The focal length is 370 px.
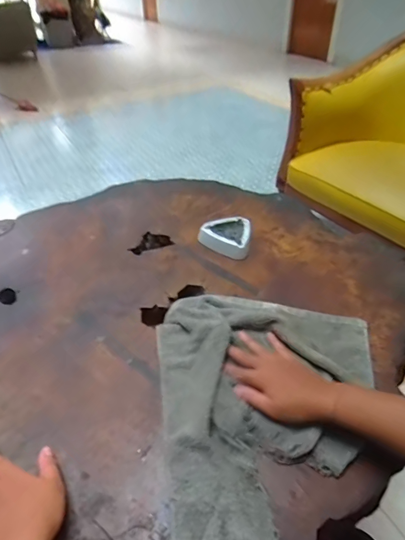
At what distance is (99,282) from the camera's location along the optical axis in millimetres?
734

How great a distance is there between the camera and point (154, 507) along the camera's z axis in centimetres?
43.9

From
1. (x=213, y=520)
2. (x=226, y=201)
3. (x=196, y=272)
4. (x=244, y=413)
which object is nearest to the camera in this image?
(x=213, y=520)

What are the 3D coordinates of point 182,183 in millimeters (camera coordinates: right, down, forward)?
(-56, -245, 1052)

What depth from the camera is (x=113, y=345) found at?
2.011 feet

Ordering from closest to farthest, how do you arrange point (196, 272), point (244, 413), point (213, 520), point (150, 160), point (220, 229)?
point (213, 520) < point (244, 413) < point (196, 272) < point (220, 229) < point (150, 160)

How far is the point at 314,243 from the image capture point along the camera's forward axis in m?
0.840

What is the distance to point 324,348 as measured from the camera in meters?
0.613

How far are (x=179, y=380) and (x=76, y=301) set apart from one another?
264 millimetres

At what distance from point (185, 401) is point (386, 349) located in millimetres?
351

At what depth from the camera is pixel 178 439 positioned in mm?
496

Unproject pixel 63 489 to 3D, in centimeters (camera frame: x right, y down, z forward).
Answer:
(-16.0, 25.3, 42.8)

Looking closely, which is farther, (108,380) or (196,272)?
(196,272)

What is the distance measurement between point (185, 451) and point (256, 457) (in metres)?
0.092

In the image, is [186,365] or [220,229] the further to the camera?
[220,229]

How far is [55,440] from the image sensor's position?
49.8 cm

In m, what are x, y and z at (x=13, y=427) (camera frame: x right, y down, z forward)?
(-0.260, 0.217, 0.511)

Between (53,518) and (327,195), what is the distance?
1.226 metres

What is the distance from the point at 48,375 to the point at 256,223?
1.809 ft

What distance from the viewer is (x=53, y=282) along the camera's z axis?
2.404 ft

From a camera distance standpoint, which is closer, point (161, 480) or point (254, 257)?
point (161, 480)

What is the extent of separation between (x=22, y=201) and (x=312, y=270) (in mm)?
1769

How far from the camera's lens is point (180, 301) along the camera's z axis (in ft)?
2.243
